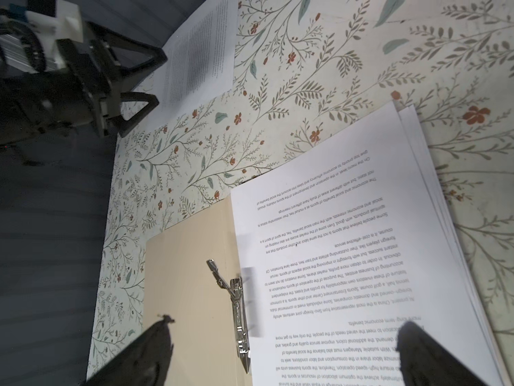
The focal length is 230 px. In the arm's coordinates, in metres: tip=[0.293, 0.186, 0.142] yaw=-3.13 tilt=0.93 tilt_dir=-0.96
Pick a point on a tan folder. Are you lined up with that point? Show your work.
Tan folder: pixel (188, 287)
Where the gripper would land if it went straight down: (376, 299)
Offset right in the image ≈ -0.279 m
Offset up in the image ≈ -0.001 m
Image right, in the arm's axes = (cos(yaw), sin(yaw)) = (cos(-3.13), sin(-3.13)) = (-1.000, -0.012)
Image up, in the arm's axes = (-sin(yaw), cos(yaw)) = (0.012, -1.000)
Move = offset right × image right + offset up × image up = -0.279 × (-1.000, -0.012) + (-0.001) × (0.012, -1.000) = (0.279, 0.004) m
Target = tip + move = (0.293, 0.186) + (0.279, 0.004) = (0.572, 0.190) m
Length of the move = √(0.279² + 0.004²) = 0.279 m
Lined up (within 0.02 m)? 0.279 ≥ 0.02, so no
